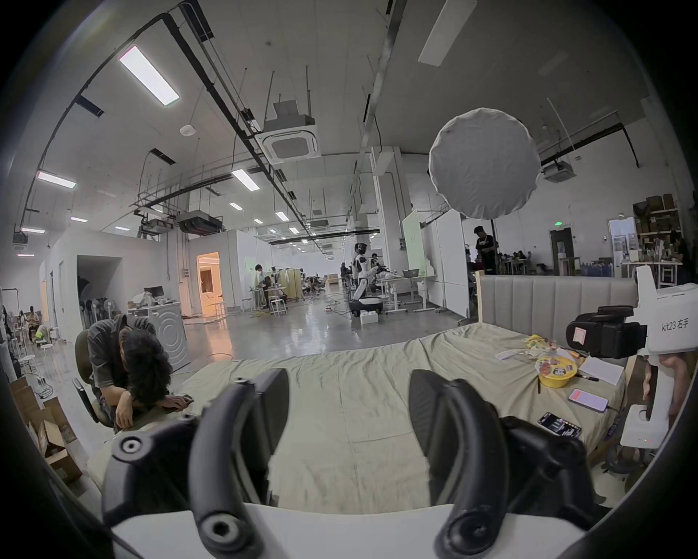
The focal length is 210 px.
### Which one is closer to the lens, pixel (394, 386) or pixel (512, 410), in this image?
Pixel (512, 410) is closer to the camera.

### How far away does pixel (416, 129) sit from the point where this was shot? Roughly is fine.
16 feet from the camera.

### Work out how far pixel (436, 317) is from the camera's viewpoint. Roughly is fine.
It's about 11 feet away.

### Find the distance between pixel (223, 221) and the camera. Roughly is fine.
Close to 22 feet.

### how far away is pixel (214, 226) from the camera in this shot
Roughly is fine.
Its depth is about 20 feet.

